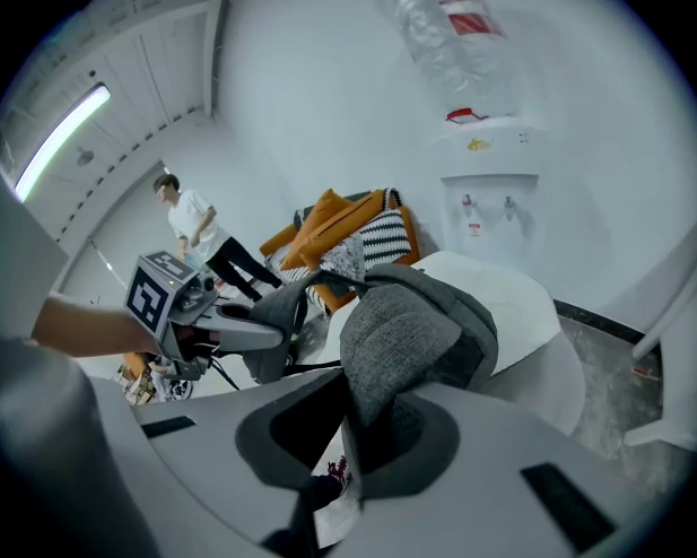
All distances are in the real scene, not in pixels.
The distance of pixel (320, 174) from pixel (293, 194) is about 69 centimetres.
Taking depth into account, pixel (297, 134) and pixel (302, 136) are 6 centimetres apart.
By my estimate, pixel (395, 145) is 68 centimetres from the camera.
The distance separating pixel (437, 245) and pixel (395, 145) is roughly 58 centimetres.
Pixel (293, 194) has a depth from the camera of 178 centimetres.
